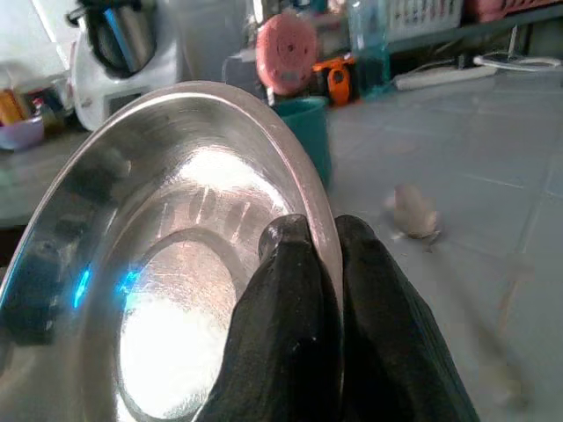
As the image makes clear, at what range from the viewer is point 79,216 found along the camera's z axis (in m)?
0.166

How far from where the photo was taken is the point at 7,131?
97.4 centimetres

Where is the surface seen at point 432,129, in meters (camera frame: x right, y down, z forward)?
(0.205, -0.107, 0.488)

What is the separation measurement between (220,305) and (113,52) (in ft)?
2.962

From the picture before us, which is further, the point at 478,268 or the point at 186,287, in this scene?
the point at 478,268

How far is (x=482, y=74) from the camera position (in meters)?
0.674

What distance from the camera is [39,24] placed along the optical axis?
1.029 m

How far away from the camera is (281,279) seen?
0.066 metres

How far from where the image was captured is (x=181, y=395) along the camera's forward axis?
0.404ft

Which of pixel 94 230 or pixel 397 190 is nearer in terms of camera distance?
pixel 94 230

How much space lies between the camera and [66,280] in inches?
6.60

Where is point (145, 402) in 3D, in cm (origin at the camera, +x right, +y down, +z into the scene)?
(-5.2, 7.3, 13.3)

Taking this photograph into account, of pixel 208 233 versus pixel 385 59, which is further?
pixel 385 59

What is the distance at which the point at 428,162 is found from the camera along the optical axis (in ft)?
1.324

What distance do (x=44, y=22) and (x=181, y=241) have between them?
122.3 centimetres

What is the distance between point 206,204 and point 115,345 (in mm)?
74

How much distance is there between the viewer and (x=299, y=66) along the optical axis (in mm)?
720

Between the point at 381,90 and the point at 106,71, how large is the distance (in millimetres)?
655

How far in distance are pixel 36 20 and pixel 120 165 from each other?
1197 millimetres

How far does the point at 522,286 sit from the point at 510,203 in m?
0.105

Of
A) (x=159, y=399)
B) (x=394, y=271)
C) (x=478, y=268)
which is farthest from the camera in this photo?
(x=478, y=268)

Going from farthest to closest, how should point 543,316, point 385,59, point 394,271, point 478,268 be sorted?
point 385,59
point 478,268
point 543,316
point 394,271

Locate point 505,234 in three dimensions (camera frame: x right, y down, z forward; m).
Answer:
(0.169, 0.020, 0.270)
